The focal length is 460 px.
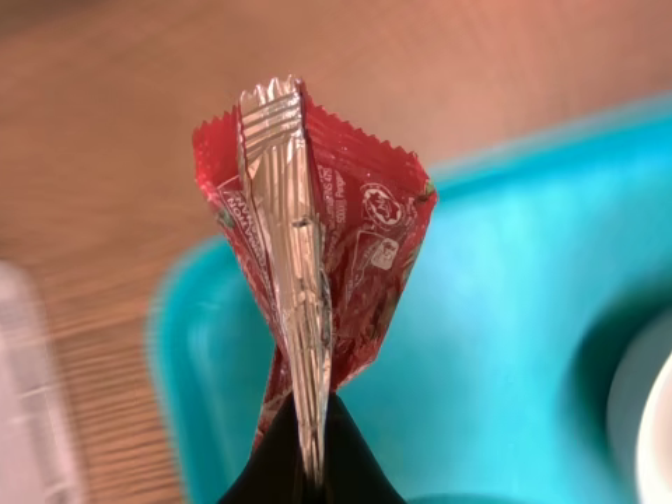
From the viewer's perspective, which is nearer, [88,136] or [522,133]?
[522,133]

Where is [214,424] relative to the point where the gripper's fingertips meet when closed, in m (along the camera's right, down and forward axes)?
(-0.053, 0.049, 0.119)

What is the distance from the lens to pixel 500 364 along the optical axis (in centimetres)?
20.4

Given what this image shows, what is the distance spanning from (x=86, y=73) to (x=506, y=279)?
234 millimetres

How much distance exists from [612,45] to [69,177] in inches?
10.59

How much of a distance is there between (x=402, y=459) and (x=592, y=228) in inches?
5.22

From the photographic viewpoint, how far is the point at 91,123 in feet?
0.756

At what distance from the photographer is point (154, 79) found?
0.228 meters

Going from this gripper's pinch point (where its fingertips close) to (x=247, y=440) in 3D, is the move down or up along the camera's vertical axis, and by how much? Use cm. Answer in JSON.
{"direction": "down", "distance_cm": 5.5}

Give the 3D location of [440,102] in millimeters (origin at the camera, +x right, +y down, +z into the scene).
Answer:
(48, -69, 213)

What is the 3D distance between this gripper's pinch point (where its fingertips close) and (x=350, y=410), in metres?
0.122

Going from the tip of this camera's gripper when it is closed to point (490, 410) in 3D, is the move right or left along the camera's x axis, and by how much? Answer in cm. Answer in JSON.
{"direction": "right", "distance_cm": 7.4}

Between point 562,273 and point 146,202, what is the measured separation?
0.199 meters

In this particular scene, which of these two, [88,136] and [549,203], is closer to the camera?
[549,203]

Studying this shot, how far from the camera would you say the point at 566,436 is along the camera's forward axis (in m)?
0.200

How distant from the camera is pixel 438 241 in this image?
20.9 centimetres

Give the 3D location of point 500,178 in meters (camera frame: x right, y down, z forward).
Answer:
(0.072, -0.032, 0.204)

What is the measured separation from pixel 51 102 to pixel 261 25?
4.70 inches

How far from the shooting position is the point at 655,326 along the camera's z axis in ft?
0.645

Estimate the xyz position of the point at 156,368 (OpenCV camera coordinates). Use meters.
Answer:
(-0.089, 0.058, 0.221)

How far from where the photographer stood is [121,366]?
223 millimetres

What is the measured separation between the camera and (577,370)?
20.1 cm

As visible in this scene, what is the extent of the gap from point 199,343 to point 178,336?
11 millimetres

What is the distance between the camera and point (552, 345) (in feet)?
0.663

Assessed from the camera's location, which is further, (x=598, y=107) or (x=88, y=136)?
(x=88, y=136)
